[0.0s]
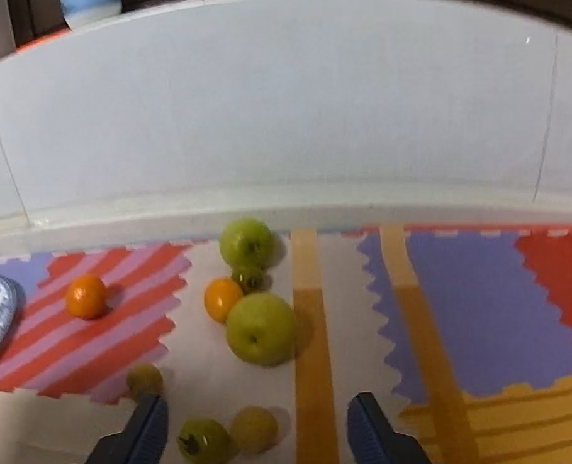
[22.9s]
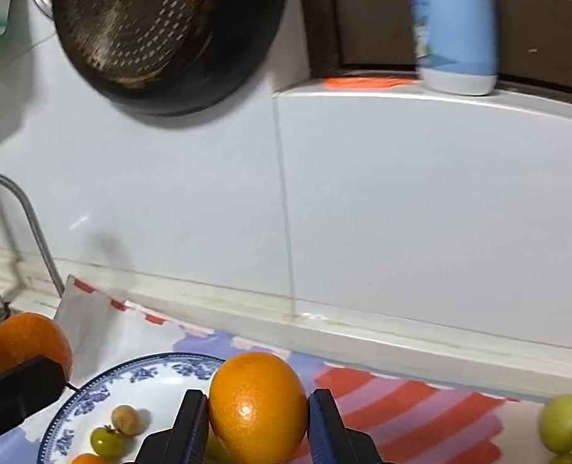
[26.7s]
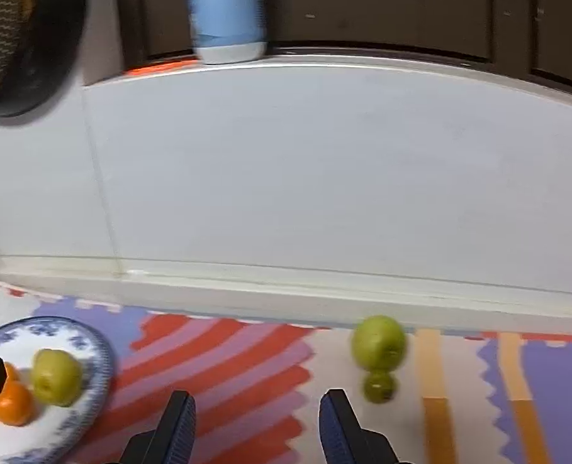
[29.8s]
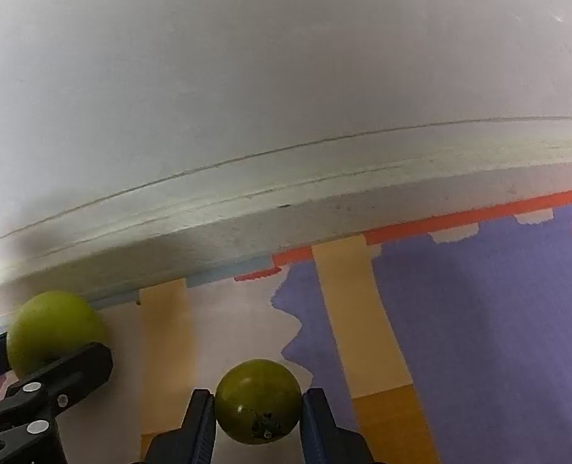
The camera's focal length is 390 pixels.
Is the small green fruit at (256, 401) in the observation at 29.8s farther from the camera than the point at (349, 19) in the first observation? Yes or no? no
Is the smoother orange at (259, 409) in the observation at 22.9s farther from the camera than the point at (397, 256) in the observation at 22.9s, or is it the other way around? the point at (397, 256) in the observation at 22.9s
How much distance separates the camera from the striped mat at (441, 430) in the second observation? 27.2 cm
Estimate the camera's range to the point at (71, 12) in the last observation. 11.9 cm
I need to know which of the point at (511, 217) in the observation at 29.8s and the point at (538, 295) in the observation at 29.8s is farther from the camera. the point at (511, 217) in the observation at 29.8s
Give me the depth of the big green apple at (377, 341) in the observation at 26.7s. 30.3 cm
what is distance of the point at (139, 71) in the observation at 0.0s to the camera 31.9 cm
